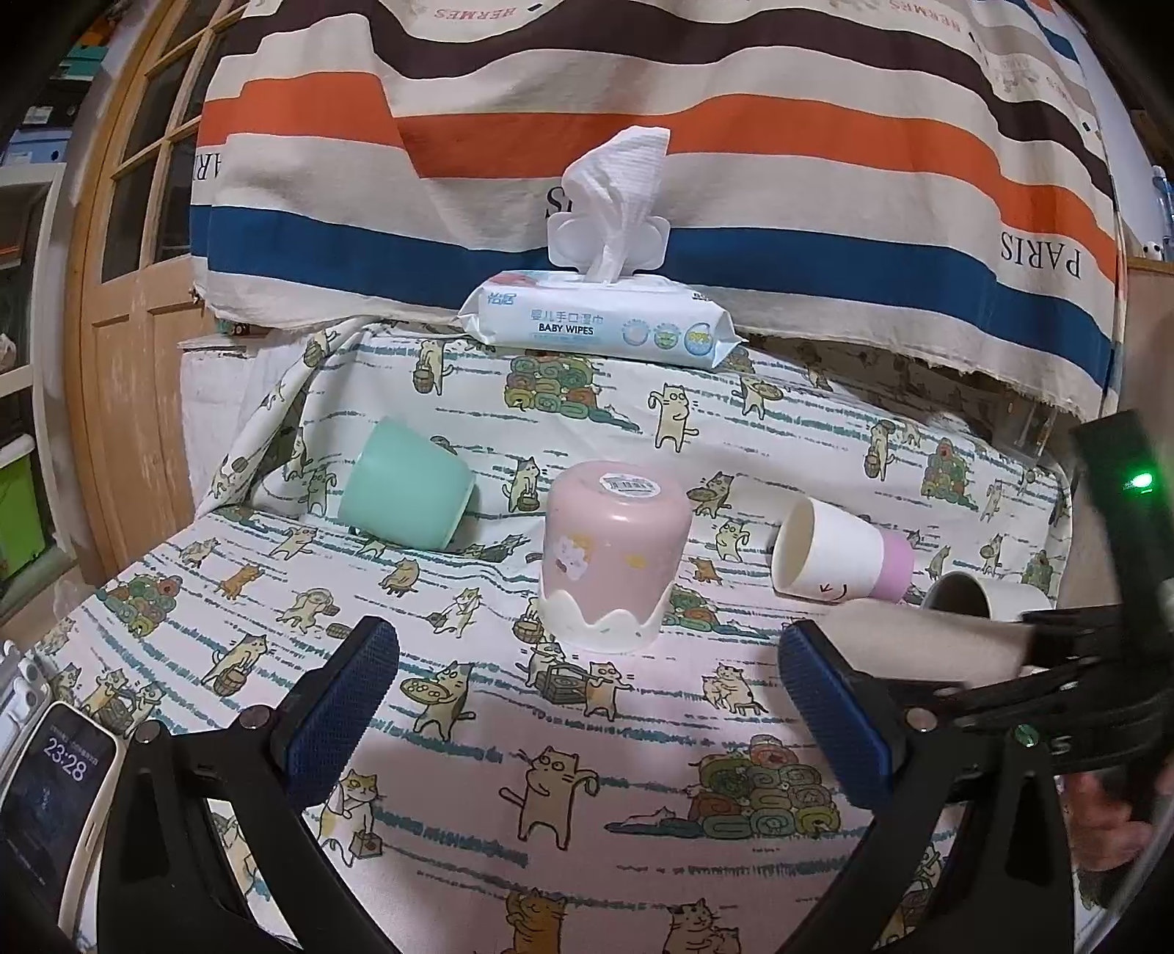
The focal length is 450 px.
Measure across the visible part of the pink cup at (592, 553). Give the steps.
Actual span ≈ 7.4 cm
Opposite edges: (544, 547), (678, 566)
Apparent span = sqrt((678 - 544)^2 + (566 - 547)^2) = 135 px
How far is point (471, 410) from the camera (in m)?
0.356
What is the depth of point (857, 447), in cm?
33.8
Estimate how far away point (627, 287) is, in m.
0.323
